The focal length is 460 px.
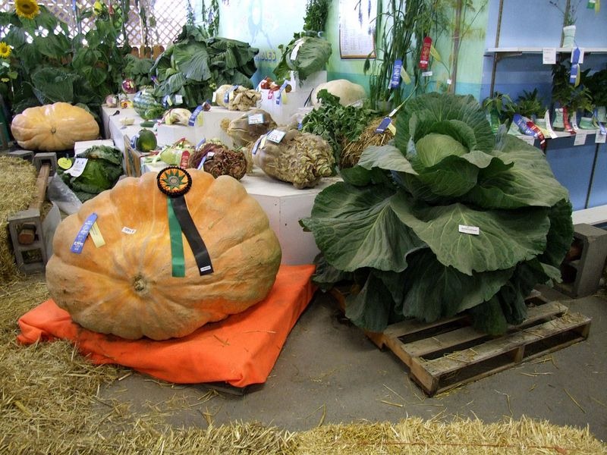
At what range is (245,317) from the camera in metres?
2.08

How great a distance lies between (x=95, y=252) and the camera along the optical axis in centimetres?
187

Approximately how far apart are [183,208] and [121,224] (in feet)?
0.88

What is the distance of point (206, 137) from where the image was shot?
389 cm

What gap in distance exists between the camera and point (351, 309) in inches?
82.5

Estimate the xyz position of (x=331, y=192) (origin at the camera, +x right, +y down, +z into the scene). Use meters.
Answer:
(0.14, -0.17, 2.29)

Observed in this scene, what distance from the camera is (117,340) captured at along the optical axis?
1990mm

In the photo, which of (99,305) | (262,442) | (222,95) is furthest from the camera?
(222,95)

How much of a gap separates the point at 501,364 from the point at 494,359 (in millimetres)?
58

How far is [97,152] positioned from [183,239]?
2.58 meters

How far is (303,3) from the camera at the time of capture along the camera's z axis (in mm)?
4902

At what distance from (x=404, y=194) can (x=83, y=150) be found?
3696 mm

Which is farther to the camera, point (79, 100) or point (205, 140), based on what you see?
point (79, 100)

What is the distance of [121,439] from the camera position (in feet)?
5.14

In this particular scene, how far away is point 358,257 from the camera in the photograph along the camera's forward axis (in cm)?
195

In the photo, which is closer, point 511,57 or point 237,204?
point 237,204

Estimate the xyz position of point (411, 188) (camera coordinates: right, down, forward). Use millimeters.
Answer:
(465, -168, 1989)

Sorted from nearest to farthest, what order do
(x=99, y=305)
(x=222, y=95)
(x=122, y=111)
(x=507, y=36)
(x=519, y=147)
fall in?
(x=99, y=305), (x=519, y=147), (x=507, y=36), (x=222, y=95), (x=122, y=111)

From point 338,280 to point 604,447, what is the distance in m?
1.24

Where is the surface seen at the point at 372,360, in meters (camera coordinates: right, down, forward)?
(0.31, 0.59, 2.04)

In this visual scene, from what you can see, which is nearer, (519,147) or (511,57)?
(519,147)

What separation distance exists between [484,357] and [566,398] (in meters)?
0.34

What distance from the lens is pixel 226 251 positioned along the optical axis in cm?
195
